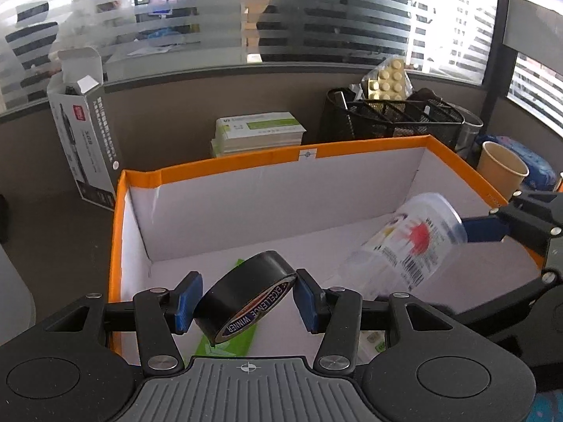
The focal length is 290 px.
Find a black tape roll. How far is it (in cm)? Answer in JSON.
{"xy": [234, 304], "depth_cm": 10.9}
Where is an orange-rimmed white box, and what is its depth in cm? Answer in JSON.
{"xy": [308, 203], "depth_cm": 25.9}
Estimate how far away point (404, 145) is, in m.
0.244
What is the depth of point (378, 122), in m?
0.275
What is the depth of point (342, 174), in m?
0.246
